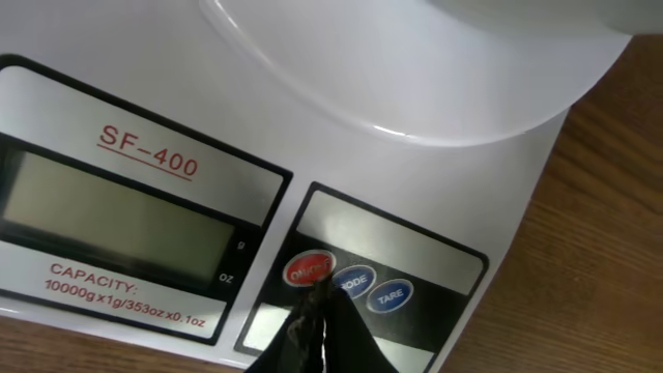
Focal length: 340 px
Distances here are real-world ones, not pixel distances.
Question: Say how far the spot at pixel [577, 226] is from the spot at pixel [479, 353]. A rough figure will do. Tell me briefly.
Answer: About 7 centimeters.

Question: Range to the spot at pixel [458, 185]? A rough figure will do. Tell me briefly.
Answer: 11 centimeters or so.

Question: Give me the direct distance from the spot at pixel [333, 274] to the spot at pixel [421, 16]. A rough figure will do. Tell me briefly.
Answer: They're about 7 centimeters apart.

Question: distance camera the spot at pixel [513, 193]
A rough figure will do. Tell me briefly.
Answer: About 11 centimeters from the camera.

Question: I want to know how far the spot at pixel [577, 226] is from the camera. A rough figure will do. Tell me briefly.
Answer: Roughly 15 centimeters.

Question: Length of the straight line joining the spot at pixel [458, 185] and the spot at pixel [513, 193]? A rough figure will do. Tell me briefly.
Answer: Close to 2 centimeters.

